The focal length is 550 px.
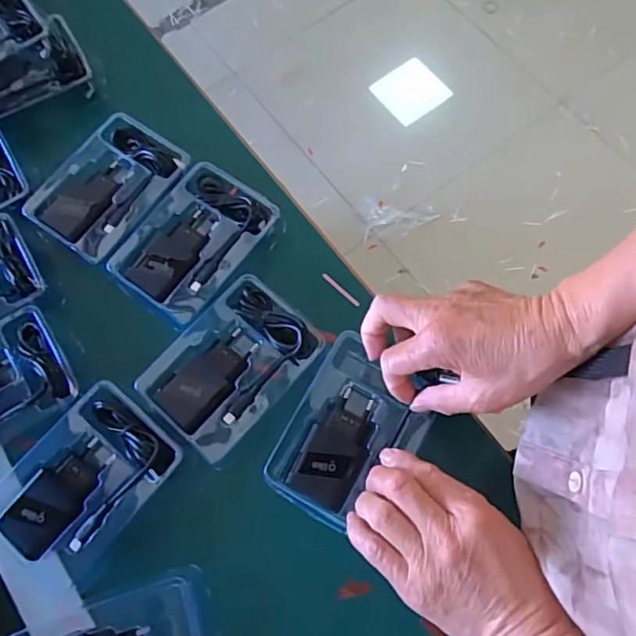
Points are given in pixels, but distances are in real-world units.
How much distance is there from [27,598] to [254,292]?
257 millimetres

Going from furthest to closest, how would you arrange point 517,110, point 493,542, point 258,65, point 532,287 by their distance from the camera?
point 517,110
point 258,65
point 532,287
point 493,542

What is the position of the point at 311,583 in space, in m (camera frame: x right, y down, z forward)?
(-0.005, 0.199, 0.412)

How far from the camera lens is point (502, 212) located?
1275 mm

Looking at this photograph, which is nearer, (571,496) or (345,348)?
(571,496)

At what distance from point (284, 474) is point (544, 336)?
0.19m

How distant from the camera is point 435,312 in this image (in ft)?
1.13

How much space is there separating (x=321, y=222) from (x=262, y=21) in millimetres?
627

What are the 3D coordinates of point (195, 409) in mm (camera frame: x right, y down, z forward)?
(-87, 65, 390)

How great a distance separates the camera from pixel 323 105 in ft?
4.52

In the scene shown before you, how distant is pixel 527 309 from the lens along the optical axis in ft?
1.07

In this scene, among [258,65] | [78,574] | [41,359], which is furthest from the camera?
[258,65]

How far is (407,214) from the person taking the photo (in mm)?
1288

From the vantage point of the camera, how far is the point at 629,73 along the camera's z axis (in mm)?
1387

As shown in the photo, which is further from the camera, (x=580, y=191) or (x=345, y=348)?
(x=580, y=191)

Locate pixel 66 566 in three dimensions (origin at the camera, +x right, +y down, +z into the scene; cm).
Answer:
(-16.8, 16.5, 36.6)

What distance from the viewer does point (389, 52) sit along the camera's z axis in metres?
1.43

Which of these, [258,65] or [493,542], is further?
[258,65]

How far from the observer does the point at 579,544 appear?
1.006 feet

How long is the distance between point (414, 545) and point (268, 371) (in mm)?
156

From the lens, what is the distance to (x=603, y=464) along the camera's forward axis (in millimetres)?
275

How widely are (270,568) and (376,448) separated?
0.404 feet

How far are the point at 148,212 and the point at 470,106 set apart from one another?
1431mm
